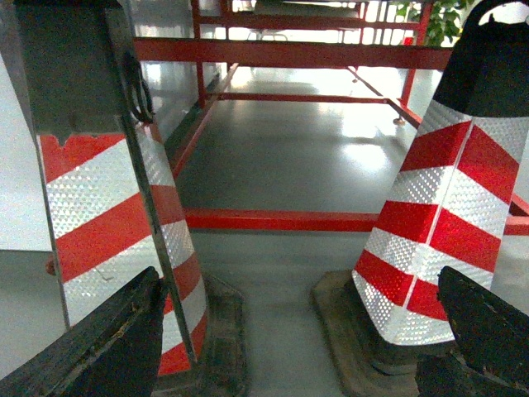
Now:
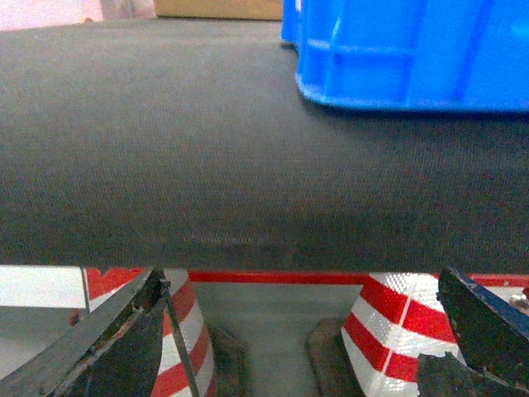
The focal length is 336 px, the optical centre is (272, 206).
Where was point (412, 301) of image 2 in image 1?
[442, 210]
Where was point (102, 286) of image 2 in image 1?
[62, 162]
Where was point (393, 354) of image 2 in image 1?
[418, 281]
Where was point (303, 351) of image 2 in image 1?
[308, 301]
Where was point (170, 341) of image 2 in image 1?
[150, 247]
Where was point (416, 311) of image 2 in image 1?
[447, 223]
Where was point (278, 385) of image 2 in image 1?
[281, 333]
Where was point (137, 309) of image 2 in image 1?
on the gripper
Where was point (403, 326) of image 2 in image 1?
[431, 244]
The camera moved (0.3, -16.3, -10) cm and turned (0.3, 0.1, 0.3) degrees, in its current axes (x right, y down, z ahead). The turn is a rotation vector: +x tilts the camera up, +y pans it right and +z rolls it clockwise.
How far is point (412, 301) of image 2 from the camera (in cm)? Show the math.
Same point in image 1: (442, 210)
Lens distortion: small
Corrected for the turn = (442, 210) rotated by (-0.3, -0.1, -0.3) degrees = (441, 211)
Disparity in y = 211 - 301 = -90 px
Pixels from centre = 211 - 206 = 5 px
Depth = (focal length * move down - pixels from centre * move ahead) / disparity = (336 * (-16.3) - 5 * (-10)) / (-90) = (-5476.8 - (-50)) / (-90) = -5426.8 / (-90) = 60.3 cm
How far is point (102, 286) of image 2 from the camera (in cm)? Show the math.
Same point in image 1: (62, 162)
Lens distortion: small
Corrected for the turn = (62, 162) rotated by (-0.3, -0.1, -0.3) degrees = (61, 165)
Disparity in y = 165 - 286 = -121 px
Pixels from centre = 165 - 206 = -41 px
Depth = (focal length * move down - pixels from centre * move ahead) / disparity = (336 * (-16.3) - (-41) * (-10)) / (-121) = (-5476.8 - 410) / (-121) = -5886.8 / (-121) = 48.7 cm
